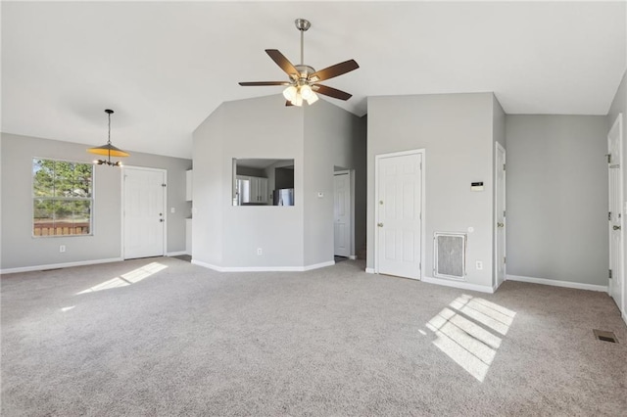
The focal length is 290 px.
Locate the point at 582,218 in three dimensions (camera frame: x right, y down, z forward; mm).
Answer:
(3978, 152, 4320)

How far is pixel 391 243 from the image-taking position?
4953 millimetres

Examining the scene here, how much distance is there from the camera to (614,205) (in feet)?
12.0

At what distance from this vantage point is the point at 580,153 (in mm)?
4344

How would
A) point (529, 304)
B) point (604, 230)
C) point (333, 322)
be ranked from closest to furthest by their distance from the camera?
point (333, 322) < point (529, 304) < point (604, 230)

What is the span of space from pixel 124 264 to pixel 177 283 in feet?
8.05

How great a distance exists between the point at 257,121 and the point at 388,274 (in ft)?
11.7

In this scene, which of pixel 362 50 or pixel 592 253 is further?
pixel 592 253

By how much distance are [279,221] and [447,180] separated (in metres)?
2.85

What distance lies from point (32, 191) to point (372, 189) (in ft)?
21.0

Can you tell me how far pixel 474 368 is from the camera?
83.1 inches

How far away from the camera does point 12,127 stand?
5.19 meters

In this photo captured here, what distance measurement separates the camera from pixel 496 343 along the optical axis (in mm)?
2516

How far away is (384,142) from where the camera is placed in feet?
16.4

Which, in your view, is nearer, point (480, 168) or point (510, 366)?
point (510, 366)

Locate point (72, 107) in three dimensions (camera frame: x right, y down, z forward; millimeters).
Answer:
(-4005, -1682, 4844)

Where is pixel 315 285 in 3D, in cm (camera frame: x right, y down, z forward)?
(4, 115, 436)

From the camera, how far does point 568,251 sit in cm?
440

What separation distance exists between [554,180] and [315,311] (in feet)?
13.8

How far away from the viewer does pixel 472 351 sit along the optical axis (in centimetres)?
236

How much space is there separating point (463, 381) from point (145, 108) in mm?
5854

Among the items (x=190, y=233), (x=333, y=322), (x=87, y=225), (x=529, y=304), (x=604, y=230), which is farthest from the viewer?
(x=190, y=233)

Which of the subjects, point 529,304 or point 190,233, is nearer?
point 529,304
